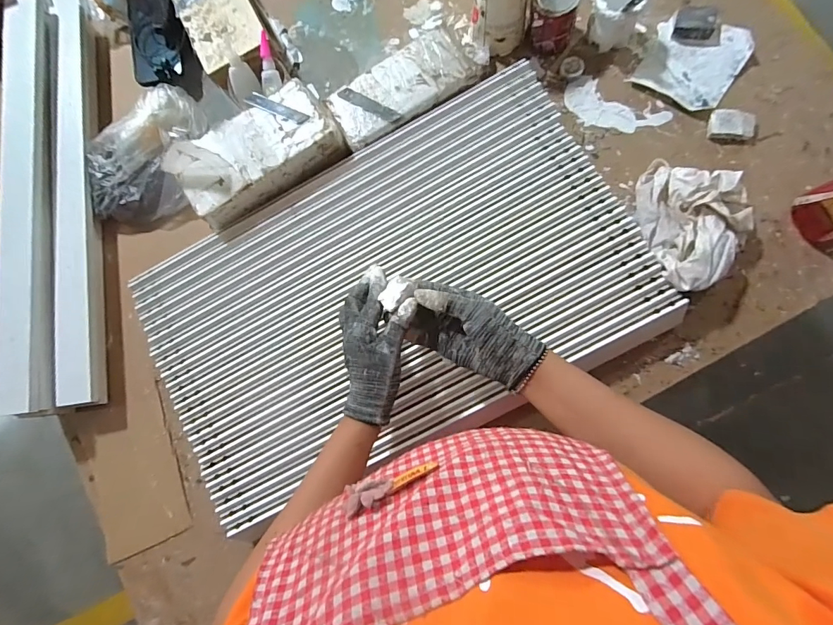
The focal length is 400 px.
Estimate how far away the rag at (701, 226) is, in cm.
51.6
